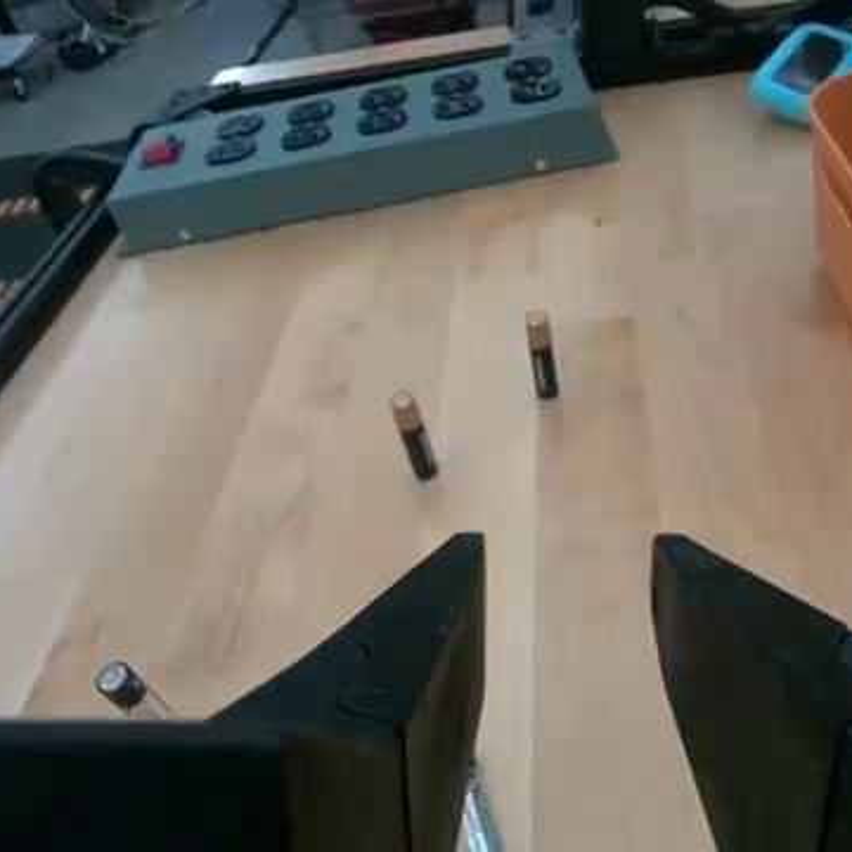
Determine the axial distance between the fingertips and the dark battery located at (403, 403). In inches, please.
7.5 in

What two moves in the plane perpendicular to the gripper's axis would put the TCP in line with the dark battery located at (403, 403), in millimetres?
left 54 mm and down 36 mm

